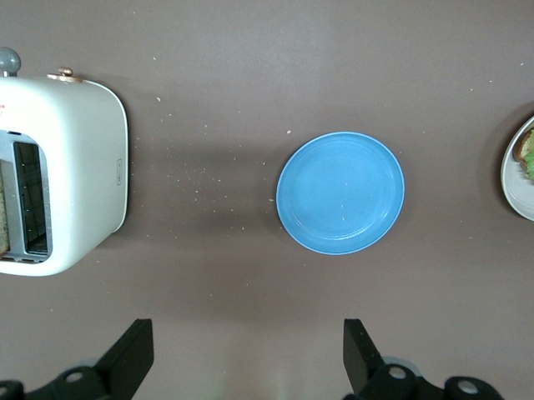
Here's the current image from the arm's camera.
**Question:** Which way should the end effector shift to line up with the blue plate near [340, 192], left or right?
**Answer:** right

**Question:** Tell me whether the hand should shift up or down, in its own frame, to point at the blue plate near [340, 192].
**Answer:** up

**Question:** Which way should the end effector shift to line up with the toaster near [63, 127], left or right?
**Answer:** left

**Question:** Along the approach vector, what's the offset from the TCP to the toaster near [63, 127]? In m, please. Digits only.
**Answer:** 0.177

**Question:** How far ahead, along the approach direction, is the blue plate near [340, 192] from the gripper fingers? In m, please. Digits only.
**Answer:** 0.359

